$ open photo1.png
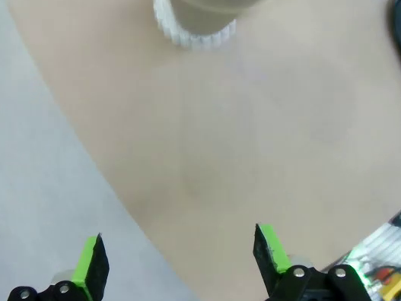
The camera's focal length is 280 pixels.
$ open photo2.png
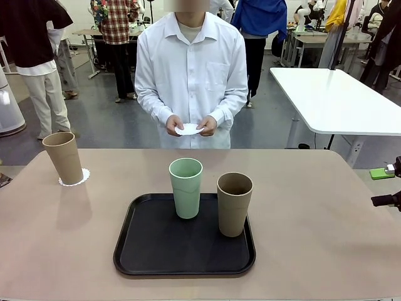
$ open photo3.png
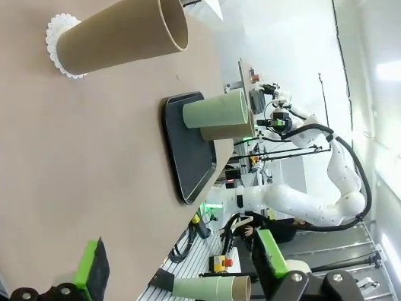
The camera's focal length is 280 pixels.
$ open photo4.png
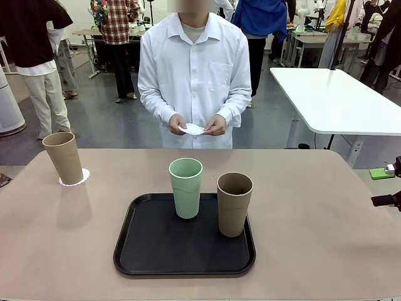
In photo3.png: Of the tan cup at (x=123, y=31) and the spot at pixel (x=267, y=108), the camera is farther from the spot at pixel (x=267, y=108).
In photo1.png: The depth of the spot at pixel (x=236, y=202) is 33.0 cm.
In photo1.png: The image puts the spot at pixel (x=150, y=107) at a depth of 29.9 cm.
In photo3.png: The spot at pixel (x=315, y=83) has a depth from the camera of 350.4 cm.
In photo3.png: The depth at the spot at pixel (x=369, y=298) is 258.6 cm.
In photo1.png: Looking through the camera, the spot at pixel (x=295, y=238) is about 34.9 cm away.
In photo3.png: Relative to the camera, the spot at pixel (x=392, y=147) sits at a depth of 311.3 cm.
